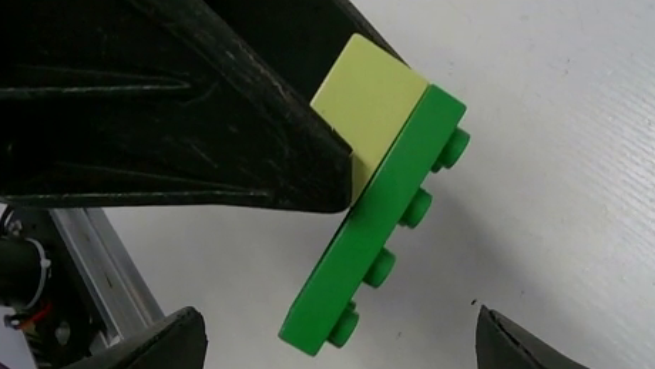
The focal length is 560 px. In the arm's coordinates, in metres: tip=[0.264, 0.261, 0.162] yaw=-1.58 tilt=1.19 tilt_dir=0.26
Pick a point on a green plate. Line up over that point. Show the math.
Green plate: at (378, 245)
Going straight down, the gripper lands at: (520, 350)
Offset right in the image: about 0.025 m, ignoring height (the point only appears left of the landing spot because of the viewpoint)
Offset up in the image: about 0.013 m
Image right, in the arm's axes = (cos(yaw), sin(yaw)) = (cos(-1.58), sin(-1.58)) = (-0.009, -1.000)
Image up, in the arm's axes = (-sin(yaw), cos(yaw)) = (1.000, -0.009)
Move = offset right * image right + offset up * image up = 0.025 * (-0.009, -1.000) + 0.013 * (1.000, -0.009) = (0.013, -0.025) m
Goal = tip + move = (0.264, 0.261) + (0.013, -0.025) = (0.277, 0.236) m
Distance to move = sqrt(0.013^2 + (-0.025)^2) = 0.028 m
Lined up before moving (within 0.02 m)? 0.028 >= 0.02, so no
